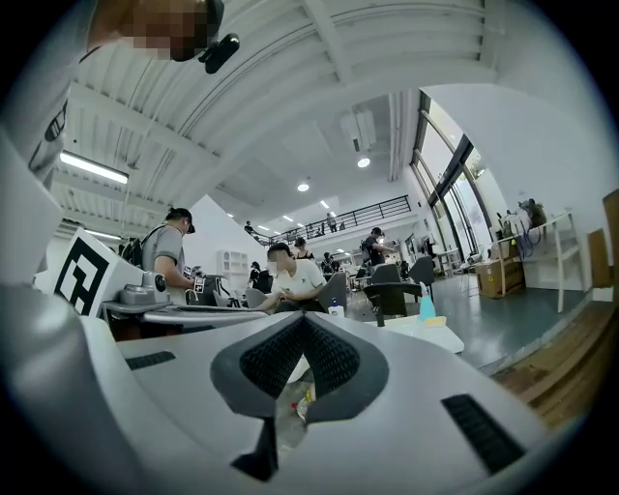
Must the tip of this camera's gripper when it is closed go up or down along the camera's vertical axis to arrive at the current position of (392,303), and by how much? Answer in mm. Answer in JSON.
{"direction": "down", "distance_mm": 385}

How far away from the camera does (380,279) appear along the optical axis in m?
1.88

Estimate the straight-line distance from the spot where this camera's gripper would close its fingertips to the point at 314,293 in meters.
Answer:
1.14

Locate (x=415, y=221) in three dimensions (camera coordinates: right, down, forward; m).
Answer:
(4.459, -0.841, 5.200)

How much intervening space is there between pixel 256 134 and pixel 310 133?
363.7 centimetres

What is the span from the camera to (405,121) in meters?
2.97

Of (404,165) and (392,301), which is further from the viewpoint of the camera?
(404,165)

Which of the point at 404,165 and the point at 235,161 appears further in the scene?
the point at 404,165

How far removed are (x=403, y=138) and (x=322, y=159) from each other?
299.6 cm

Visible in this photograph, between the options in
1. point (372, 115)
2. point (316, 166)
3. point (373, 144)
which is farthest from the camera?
point (316, 166)

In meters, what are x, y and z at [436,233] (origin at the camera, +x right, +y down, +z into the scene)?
(4.378, -0.297, 3.993)

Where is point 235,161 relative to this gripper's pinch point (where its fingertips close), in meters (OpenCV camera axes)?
(-0.926, -1.099, 1.543)

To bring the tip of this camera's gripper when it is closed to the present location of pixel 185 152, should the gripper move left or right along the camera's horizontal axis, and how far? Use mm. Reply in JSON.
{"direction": "left", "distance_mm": 1516}

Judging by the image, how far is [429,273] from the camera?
1.64 metres

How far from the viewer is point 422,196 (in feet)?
14.47

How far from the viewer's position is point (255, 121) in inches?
52.96

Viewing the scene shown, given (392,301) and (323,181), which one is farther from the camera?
(323,181)

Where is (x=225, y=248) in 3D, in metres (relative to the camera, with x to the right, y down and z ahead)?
(-2.470, 0.204, 4.097)

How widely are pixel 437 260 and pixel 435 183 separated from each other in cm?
249.1

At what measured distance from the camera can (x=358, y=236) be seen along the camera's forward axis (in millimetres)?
6264

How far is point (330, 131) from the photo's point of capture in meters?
4.07

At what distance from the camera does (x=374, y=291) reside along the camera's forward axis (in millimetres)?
1015

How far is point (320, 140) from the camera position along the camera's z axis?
173.30 inches

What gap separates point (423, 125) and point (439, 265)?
14.103ft

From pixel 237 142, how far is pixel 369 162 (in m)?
5.73

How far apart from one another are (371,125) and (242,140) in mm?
4448

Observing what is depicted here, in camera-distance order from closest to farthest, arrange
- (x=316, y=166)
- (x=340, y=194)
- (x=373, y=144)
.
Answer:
1. (x=373, y=144)
2. (x=316, y=166)
3. (x=340, y=194)
